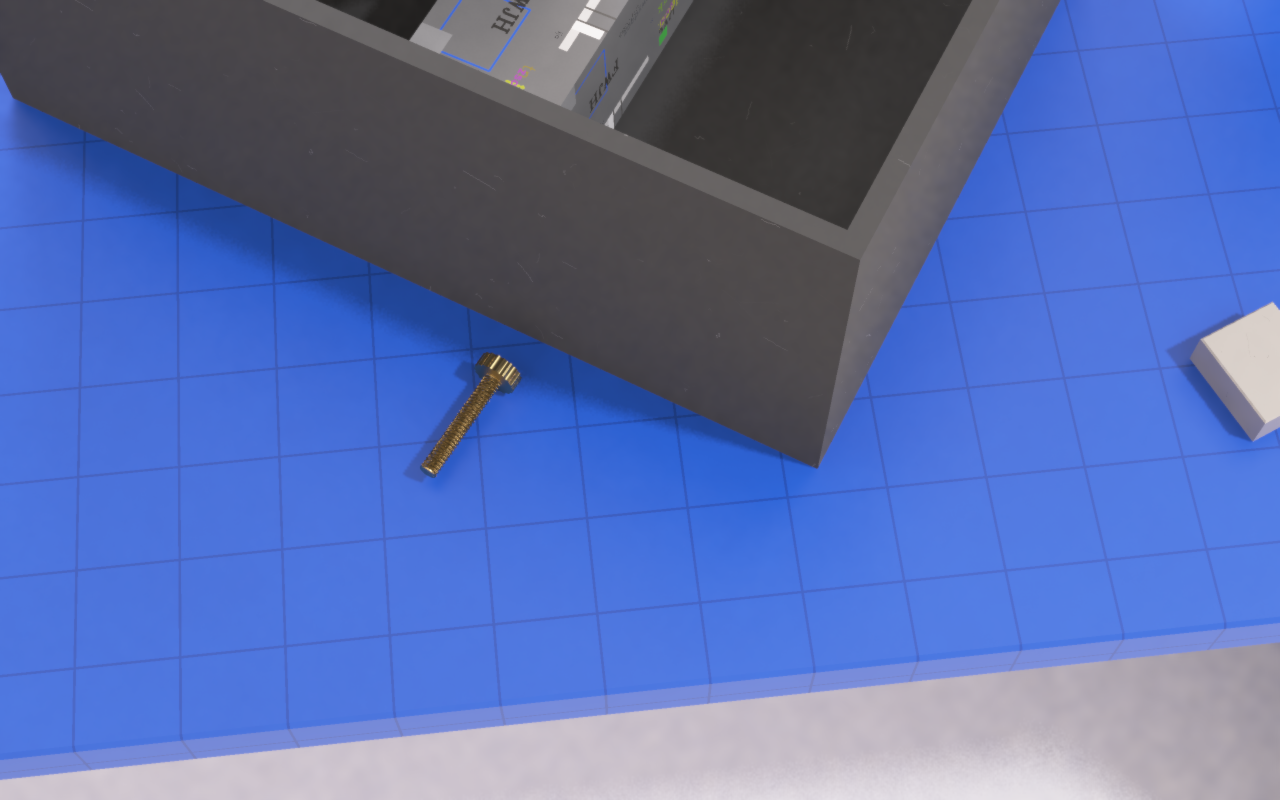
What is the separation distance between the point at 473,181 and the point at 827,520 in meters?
0.199

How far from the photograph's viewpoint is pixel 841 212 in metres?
0.837

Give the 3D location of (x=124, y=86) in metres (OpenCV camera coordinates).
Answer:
(-0.214, -0.130, 0.799)

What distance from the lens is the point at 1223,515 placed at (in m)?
0.778

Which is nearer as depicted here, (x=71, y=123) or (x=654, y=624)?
(x=654, y=624)

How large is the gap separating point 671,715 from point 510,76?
0.967 metres

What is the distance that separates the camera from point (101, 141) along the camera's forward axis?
857mm

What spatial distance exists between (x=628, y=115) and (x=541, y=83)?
0.277 ft

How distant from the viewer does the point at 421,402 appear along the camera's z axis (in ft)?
2.626

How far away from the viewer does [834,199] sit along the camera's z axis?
840 mm

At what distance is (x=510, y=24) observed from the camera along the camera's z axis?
79.7 centimetres

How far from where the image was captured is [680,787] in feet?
5.352

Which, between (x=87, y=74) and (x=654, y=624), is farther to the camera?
(x=87, y=74)

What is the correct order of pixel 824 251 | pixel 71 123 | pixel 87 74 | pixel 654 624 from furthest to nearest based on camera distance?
pixel 71 123 > pixel 87 74 > pixel 654 624 > pixel 824 251

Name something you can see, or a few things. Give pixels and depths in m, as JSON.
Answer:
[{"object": "bolt", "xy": [490, 382], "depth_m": 0.790}]

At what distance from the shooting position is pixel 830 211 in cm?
83.7

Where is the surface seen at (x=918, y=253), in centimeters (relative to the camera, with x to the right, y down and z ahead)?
(11.5, -6.0, 79.1)

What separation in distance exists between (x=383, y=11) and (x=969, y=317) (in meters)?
0.303
